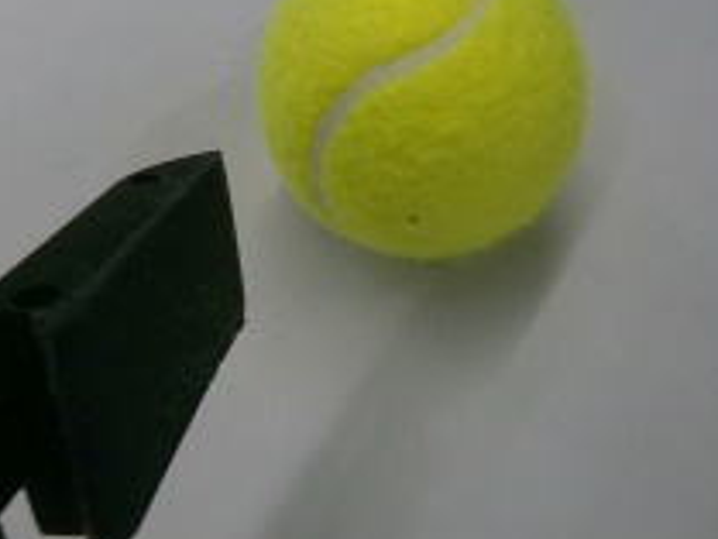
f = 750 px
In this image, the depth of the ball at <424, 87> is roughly 12.4 centimeters.
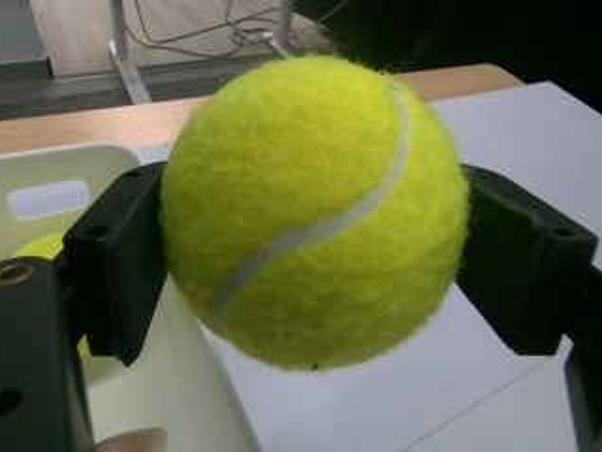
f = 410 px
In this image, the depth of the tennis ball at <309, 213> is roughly 7.3 centimeters.
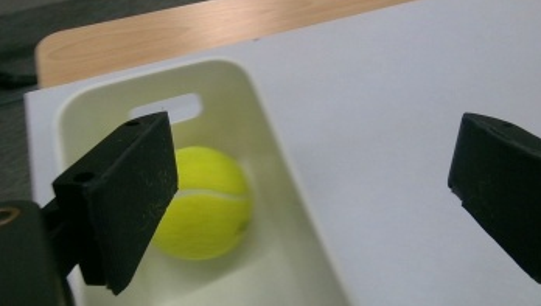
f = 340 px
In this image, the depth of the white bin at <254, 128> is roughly 19.4 centimeters.
